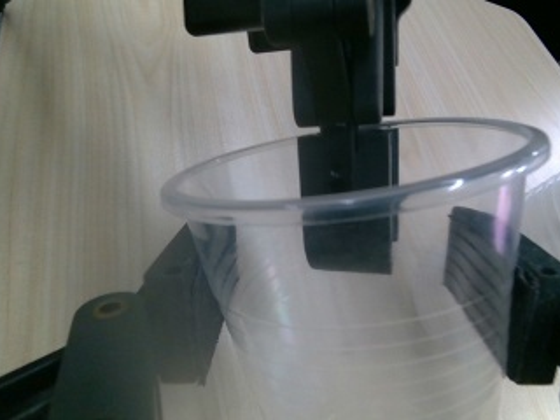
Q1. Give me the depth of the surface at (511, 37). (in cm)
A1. Maybe 47.9 centimeters.

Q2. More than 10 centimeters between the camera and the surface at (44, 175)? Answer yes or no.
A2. yes

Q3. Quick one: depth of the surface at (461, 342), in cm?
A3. Somewhere near 6.9 centimeters.

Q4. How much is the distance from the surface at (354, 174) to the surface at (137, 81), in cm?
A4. About 18.6 centimeters.

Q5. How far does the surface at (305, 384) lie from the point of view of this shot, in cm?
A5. 7.4 centimeters from the camera.

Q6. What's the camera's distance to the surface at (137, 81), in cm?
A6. I'd say 22.2 centimeters.

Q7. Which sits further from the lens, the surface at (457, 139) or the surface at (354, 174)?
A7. The more distant is the surface at (457, 139).

